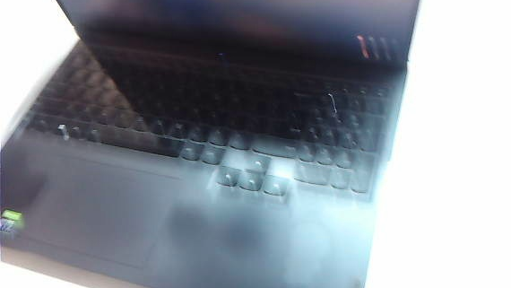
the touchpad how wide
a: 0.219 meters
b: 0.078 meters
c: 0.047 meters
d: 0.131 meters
b: 0.078 meters
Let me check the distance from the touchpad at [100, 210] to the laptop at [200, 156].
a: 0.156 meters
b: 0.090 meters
b: 0.090 meters
